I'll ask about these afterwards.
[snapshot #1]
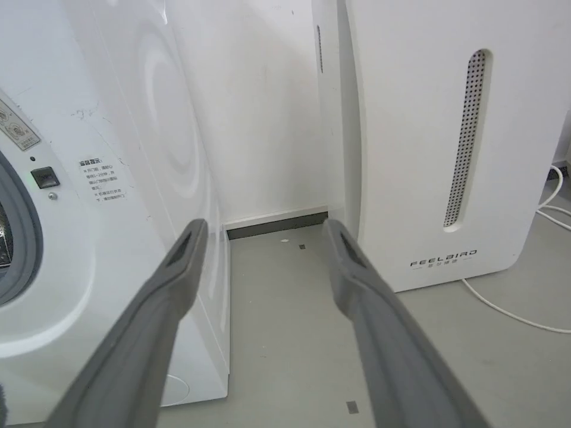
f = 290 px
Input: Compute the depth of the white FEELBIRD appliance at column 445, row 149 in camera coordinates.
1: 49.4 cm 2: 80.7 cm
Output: 1
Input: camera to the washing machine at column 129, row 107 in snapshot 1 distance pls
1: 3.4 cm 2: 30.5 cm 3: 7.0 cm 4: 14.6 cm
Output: 2
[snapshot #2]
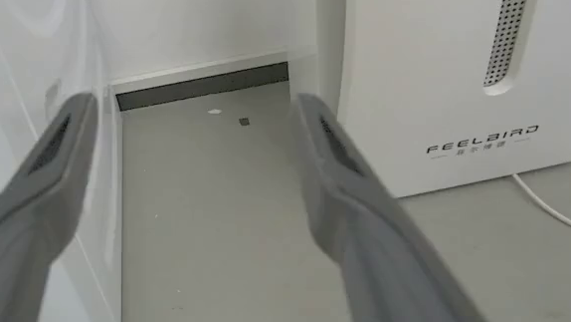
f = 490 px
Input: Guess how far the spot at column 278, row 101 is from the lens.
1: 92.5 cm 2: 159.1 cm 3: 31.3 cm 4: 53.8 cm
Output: 1
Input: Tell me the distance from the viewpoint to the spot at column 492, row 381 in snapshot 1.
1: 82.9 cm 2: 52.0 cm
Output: 2
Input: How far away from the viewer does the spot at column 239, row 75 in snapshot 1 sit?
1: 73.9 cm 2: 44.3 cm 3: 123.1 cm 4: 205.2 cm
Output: 1
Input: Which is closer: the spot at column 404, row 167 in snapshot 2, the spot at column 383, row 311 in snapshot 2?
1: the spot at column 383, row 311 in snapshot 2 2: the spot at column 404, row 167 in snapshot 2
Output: 1
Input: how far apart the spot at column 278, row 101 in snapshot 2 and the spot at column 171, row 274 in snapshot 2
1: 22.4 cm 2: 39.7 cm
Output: 2
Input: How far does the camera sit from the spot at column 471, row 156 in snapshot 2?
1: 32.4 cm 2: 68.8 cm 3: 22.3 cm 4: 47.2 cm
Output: 2
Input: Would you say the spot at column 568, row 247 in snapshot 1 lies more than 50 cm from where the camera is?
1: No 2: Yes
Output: 2
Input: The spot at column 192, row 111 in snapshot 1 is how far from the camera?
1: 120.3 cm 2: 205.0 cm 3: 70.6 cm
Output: 3
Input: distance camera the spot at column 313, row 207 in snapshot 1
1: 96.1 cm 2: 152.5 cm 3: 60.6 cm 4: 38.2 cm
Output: 1
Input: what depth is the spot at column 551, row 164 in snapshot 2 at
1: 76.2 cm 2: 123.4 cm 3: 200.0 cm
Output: 1
